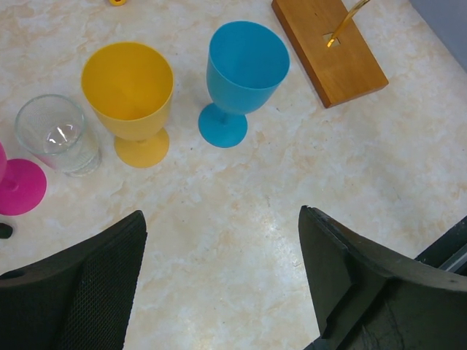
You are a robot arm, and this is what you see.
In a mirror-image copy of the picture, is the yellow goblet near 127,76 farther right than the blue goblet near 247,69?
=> Yes.
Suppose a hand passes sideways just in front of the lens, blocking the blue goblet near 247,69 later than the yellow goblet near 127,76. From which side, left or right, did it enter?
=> Left.
